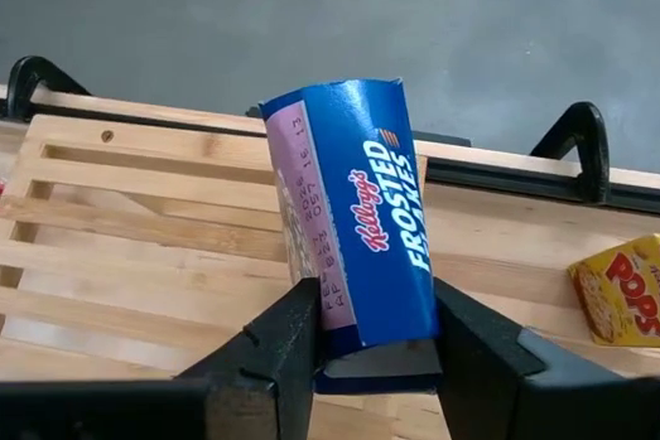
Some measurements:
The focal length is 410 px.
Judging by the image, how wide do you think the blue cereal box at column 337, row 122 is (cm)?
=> A grasp on the blue cereal box at column 337, row 122 requires a jaw opening of about 3.4 centimetres.
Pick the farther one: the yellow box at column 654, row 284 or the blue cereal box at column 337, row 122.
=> Of the pair the yellow box at column 654, row 284 and the blue cereal box at column 337, row 122, the one farther out is the yellow box.
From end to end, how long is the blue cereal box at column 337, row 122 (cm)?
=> The object referred to as the blue cereal box at column 337, row 122 is roughly 7.4 centimetres long.
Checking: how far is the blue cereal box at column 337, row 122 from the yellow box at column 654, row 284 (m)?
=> The direct distance between the blue cereal box at column 337, row 122 and the yellow box at column 654, row 284 works out to 0.280 metres.
